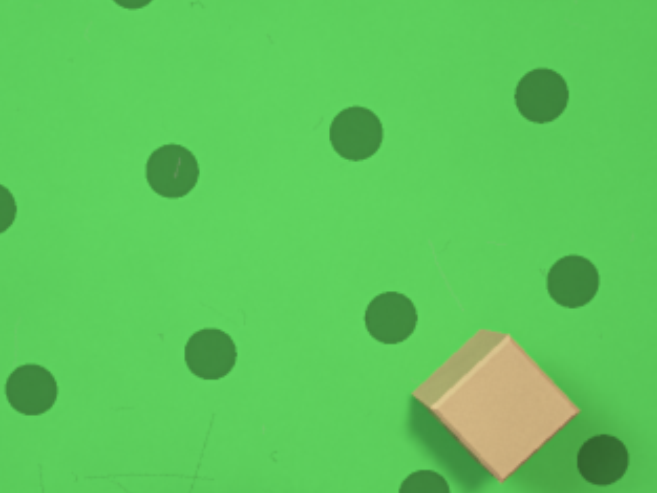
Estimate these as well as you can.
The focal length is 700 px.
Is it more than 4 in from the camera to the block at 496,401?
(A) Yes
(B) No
A
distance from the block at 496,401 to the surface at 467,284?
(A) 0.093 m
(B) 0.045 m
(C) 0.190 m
B
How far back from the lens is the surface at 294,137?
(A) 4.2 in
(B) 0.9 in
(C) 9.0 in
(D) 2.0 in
C
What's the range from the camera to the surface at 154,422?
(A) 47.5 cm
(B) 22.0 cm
B
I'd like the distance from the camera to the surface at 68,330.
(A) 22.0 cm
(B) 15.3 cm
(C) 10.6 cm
A
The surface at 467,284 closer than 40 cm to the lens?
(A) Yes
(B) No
A
